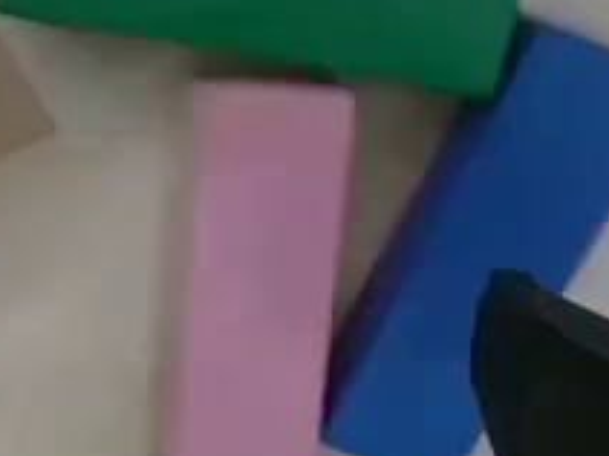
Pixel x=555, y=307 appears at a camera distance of 102 millimetres.
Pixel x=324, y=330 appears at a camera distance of 151 millimetres.
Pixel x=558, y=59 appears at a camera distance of 144 millimetres.
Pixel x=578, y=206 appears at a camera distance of 152 millimetres.
